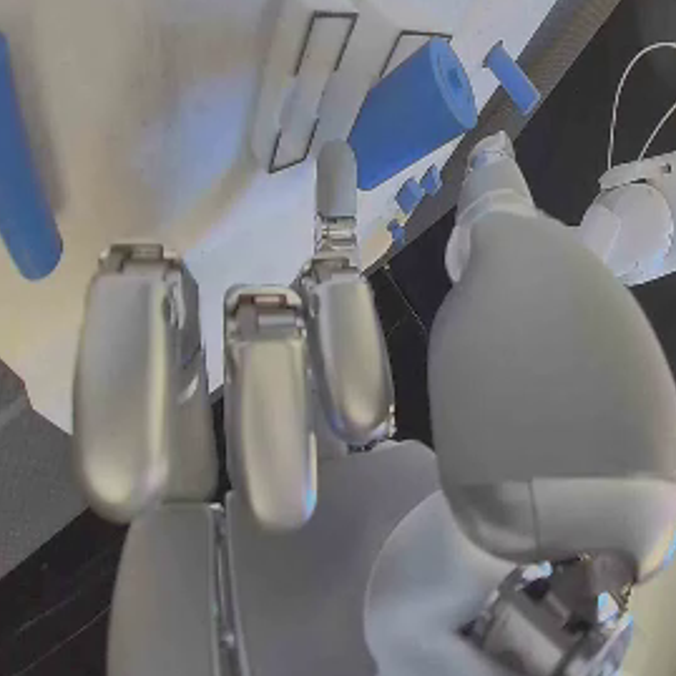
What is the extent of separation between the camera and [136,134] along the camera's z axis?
0.083 metres

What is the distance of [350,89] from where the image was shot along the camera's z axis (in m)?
0.109

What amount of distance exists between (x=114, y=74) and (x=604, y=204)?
39.0 cm

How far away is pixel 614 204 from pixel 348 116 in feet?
1.036

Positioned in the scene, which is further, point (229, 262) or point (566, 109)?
point (566, 109)

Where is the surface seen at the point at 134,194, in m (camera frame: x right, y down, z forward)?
(-0.069, -0.034, 0.100)

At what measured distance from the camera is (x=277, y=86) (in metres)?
0.095

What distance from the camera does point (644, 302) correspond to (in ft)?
2.498

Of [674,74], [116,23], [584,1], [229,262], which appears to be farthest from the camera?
[674,74]

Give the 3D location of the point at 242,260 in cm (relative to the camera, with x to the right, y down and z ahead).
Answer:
(-5.4, -3.3, 18.8)

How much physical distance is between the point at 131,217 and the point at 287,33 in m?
0.072

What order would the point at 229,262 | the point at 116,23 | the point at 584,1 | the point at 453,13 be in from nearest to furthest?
the point at 116,23
the point at 453,13
the point at 229,262
the point at 584,1

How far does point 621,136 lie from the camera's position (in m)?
0.505

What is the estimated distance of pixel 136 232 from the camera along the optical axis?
11.3 cm

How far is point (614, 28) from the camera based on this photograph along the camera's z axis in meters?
0.396

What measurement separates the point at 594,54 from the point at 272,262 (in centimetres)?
73.2

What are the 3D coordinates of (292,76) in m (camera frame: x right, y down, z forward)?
(-0.016, -0.063, 0.091)

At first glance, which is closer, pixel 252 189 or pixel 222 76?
pixel 222 76

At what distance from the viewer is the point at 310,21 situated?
7.7 cm

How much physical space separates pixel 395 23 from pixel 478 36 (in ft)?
0.373

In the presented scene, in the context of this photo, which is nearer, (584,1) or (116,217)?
(116,217)

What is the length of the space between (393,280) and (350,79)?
107.7 cm

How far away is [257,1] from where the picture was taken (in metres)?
0.074
